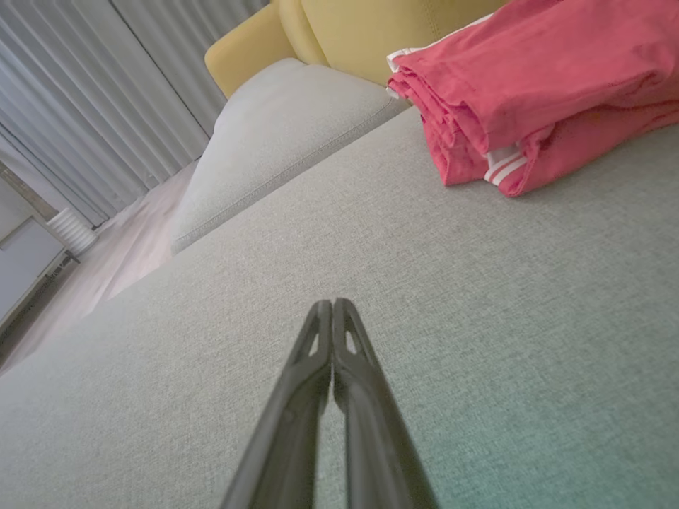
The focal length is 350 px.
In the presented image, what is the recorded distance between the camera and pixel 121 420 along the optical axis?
233 millimetres

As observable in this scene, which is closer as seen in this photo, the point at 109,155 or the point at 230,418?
the point at 230,418

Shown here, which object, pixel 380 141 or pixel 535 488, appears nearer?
pixel 535 488

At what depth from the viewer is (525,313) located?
16.2 cm

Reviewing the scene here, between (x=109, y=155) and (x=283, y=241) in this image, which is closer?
(x=283, y=241)

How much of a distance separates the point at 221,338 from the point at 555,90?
25.2cm

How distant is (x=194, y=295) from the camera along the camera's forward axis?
0.313 m

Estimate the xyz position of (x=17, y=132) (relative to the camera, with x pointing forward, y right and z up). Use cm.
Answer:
(323.7, -309.3, 118.1)

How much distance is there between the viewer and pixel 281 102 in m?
1.003

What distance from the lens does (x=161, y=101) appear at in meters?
3.455

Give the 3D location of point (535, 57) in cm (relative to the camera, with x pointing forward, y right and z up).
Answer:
(21.7, 11.7, 11.8)

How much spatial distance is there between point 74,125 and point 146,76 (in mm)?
860

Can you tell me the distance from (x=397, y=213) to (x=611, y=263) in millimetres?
132

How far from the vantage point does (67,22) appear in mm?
2970

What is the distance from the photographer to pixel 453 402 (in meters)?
0.148

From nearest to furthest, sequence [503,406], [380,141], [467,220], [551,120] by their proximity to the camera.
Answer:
[503,406] < [551,120] < [467,220] < [380,141]

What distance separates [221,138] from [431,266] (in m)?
1.108

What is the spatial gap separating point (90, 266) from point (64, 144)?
1670mm

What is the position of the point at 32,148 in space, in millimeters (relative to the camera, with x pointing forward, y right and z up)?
(3339, -3032, 1051)

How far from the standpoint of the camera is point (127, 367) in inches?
10.98

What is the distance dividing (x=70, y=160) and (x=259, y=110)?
11.497 ft

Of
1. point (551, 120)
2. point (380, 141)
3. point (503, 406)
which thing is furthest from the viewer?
point (380, 141)

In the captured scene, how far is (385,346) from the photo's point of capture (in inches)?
7.10
